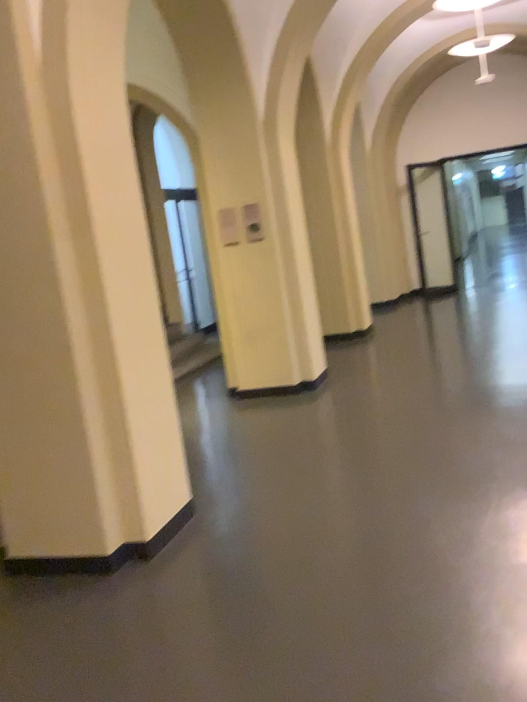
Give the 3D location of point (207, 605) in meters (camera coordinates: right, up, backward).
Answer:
(-0.22, -1.00, -3.08)

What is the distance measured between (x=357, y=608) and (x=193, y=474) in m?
1.91

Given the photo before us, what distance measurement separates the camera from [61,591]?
3428 millimetres

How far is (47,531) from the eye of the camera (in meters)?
3.69

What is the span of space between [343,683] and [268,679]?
0.82ft

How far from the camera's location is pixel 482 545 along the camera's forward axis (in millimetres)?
3222

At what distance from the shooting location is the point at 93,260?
136 inches

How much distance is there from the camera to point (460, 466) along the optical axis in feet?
13.7

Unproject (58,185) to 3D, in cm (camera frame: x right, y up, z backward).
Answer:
(-92, 74, -338)

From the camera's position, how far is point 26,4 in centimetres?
325

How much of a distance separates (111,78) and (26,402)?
1586 mm

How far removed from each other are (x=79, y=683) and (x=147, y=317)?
164 centimetres

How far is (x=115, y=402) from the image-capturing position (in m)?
3.57

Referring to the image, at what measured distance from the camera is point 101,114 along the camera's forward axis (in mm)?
3518

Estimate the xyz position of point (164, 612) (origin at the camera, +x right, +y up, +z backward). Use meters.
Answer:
(-0.39, -1.03, -3.08)

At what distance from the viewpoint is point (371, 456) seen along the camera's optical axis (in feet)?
15.0

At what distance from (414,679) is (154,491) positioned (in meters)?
1.75
